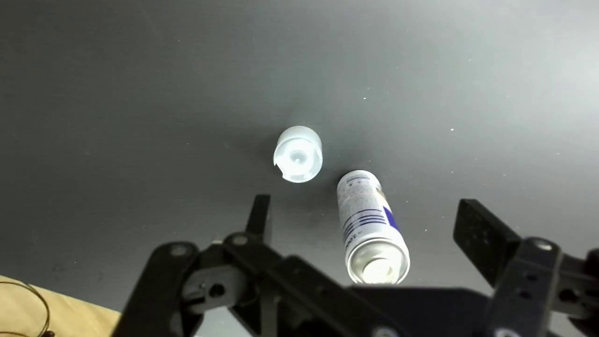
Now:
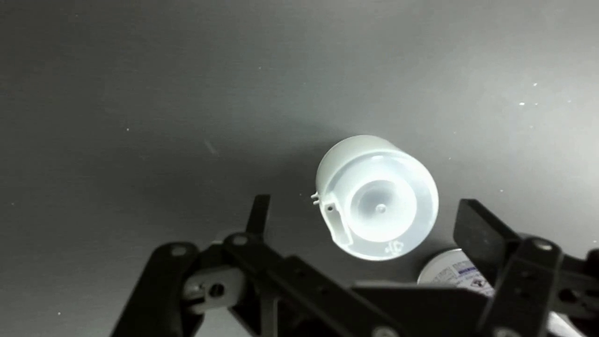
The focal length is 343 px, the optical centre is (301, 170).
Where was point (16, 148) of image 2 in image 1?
[140, 160]
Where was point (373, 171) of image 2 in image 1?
[290, 146]
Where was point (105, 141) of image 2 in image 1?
[178, 150]
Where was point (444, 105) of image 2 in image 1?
[328, 105]
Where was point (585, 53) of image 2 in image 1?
[389, 68]
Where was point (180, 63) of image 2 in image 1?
[203, 109]
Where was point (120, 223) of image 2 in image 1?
[192, 186]
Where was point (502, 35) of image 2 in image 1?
[347, 68]
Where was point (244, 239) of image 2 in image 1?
on the gripper
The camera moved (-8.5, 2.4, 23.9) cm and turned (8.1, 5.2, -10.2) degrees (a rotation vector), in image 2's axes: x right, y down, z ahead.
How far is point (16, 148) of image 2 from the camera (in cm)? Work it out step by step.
In image 1: (140, 160)
Lens distortion: small
With the camera's turn undone = (140, 160) rotated by (-8.1, -5.2, 10.2) degrees = (101, 176)
Parallax in x = 101 − 16 = 85 px
Pixels from centre = 101 − 301 = -200 px
Depth = (focal length × move right − pixels from centre × move ahead) ÷ parallax = (343 × (-8.5) − (-200) × 23.9) ÷ 85 = (-2915.5 − (-4780)) ÷ 85 = 1864.5 ÷ 85 = 21.9 cm
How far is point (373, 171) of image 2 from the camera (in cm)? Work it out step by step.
In image 1: (290, 146)
Lens distortion: small
With the camera's turn undone = (290, 146) rotated by (-8.1, -5.2, 10.2) degrees = (259, 190)
Parallax in x = 259 − 373 = -114 px
Pixels from centre = 259 − 301 = -42 px
Depth = (focal length × move right − pixels from centre × move ahead) ÷ parallax = (343 × (-8.5) − (-42) × 23.9) ÷ (-114) = (-2915.5 − (-1003.8)) ÷ (-114) = -1911.7 ÷ (-114) = 16.8 cm
